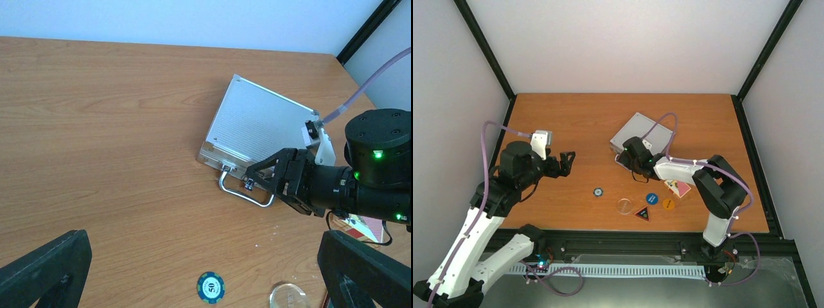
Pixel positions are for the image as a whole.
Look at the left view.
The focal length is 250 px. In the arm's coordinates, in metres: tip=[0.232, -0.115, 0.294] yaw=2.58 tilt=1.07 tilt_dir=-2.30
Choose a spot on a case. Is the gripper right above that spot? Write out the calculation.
Case: pixel (257, 131)
Spot straight below the gripper: (143, 305)
Gap right in the picture: about 0.162 m
Gap up in the picture: about 0.272 m
Picture right, in the arm's axes = (cos(yaw), sin(yaw)) = (cos(2.58), sin(2.58)) = (-0.846, 0.533)
Picture up, in the arm's axes = (-sin(yaw), cos(yaw)) = (-0.533, -0.846)
Move = gap right * picture right + gap up * picture up = 0.162 * (-0.846, 0.533) + 0.272 * (-0.533, -0.846) = (-0.282, -0.144) m
Goal = tip + move = (0.232, -0.115) + (-0.282, -0.144) = (-0.050, -0.259) m
Length of the move = sqrt((-0.282)^2 + (-0.144)^2) = 0.317 m
Lined up (within 0.02 m)? 0.317 >= 0.02, so no
